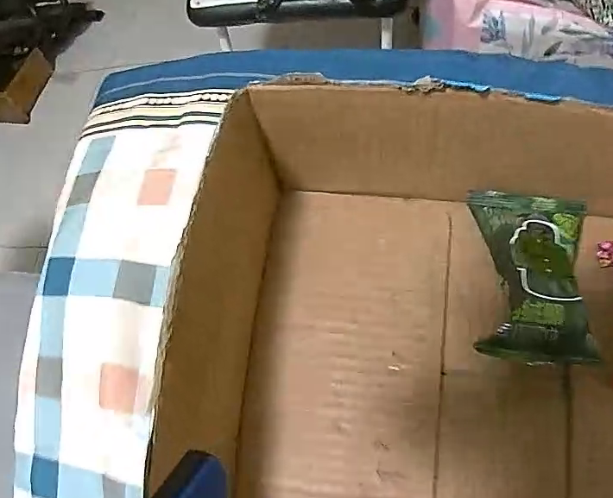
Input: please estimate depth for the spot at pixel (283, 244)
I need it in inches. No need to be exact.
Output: Around 14 in.
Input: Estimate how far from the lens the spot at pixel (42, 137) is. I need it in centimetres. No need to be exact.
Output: I'd say 144 cm.
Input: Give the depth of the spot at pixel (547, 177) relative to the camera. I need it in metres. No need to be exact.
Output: 0.30 m or so.
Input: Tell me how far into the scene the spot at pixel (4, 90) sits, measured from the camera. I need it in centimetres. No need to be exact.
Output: It's roughly 140 cm from the lens.
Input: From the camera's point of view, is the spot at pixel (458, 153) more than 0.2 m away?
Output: Yes.
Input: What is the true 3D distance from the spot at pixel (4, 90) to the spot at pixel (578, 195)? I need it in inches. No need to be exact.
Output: The distance is about 65 in.
